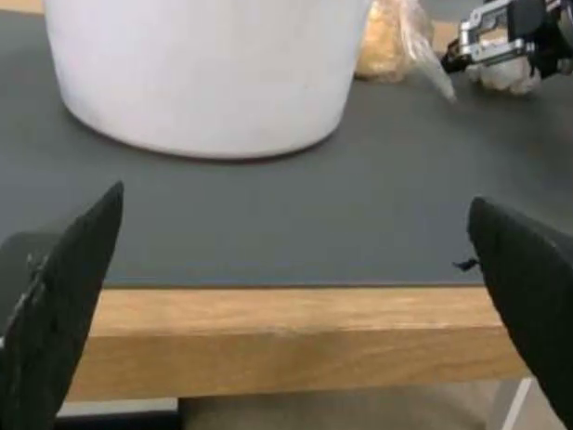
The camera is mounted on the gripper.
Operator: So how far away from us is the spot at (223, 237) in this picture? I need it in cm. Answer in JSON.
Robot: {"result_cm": 20.7}
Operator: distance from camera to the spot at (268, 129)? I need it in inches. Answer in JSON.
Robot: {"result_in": 10.2}
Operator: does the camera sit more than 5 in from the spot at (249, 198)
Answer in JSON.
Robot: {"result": true}
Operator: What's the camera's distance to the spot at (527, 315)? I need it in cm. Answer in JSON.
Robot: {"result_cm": 10.9}
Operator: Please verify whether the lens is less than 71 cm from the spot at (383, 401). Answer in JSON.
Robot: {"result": false}
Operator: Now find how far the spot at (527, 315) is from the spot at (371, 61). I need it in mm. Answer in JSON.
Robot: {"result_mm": 327}
